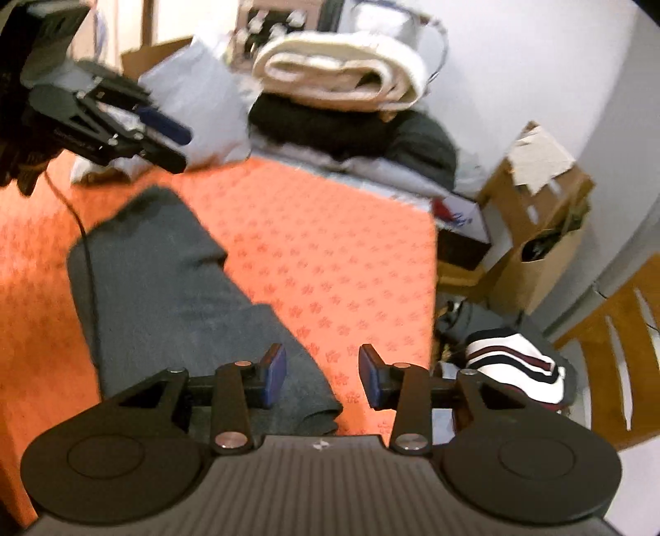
### distance from camera to pixel x=384, y=229? Tell me briefly.
In this image, the depth of pixel x=384, y=229 is roughly 36.8 centimetres.

### Compute the depth of pixel x=327, y=410 in camera coordinates. Tell me briefly.
In camera coordinates, pixel x=327, y=410 has a depth of 17.9 centimetres.

### Which is at a greater distance from the camera, pixel x=482, y=353 or pixel x=220, y=306? Tell me briefly.
Looking at pixel x=482, y=353 and pixel x=220, y=306, the one further back is pixel x=482, y=353.

### Now find how far pixel x=220, y=306 is from pixel x=482, y=353. Tell me briefly.
The segment joining pixel x=482, y=353 and pixel x=220, y=306 has a length of 43.8 centimetres.

### Distance from pixel x=327, y=410 to pixel x=174, y=137? Tell me briefly.
The 3D distance between pixel x=174, y=137 and pixel x=327, y=410 comes to 25.2 centimetres.

### Along the viewing direction, how far away is pixel x=198, y=53? Tell me briefly.
Relative to the camera, pixel x=198, y=53 sits at a depth of 32.2 centimetres.

### Compute the depth of pixel x=174, y=137 in camera coordinates. Tell me briefly.
Relative to the camera, pixel x=174, y=137 sits at a depth of 23.0 centimetres.

